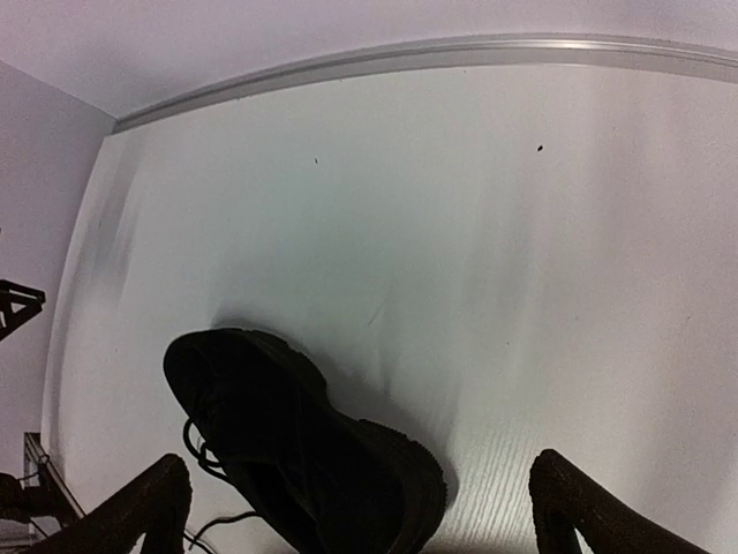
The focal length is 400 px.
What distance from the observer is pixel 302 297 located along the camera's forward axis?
34.7 centimetres

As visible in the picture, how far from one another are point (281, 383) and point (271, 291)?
0.355 ft

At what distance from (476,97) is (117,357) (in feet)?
1.824

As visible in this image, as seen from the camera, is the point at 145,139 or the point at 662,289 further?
the point at 145,139

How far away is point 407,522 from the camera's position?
0.210 metres

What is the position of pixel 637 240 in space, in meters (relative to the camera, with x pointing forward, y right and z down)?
(0.223, 0.187, -0.025)

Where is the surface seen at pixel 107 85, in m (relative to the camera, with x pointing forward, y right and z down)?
(0.579, -0.472, -0.358)

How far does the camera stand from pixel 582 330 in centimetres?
23.2

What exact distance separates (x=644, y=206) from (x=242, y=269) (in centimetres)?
36.0

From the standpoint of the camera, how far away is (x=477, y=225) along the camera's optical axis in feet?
0.928

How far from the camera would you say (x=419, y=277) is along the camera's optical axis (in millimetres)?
298

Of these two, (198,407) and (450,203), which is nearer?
(450,203)

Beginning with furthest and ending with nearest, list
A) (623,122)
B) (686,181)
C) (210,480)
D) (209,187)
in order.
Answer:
(209,187) → (210,480) → (623,122) → (686,181)

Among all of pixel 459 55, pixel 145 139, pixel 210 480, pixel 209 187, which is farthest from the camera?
pixel 145 139

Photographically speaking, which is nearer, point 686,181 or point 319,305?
point 686,181

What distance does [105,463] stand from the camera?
0.475m

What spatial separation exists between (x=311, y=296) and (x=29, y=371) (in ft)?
2.486

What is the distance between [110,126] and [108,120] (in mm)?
14

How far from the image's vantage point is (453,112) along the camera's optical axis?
311mm

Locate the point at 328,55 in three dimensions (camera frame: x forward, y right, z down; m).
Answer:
(0.415, -0.038, -0.259)

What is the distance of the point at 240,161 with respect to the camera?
0.432m

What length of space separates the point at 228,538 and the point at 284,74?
53.5 cm

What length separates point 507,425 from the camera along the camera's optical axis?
244mm
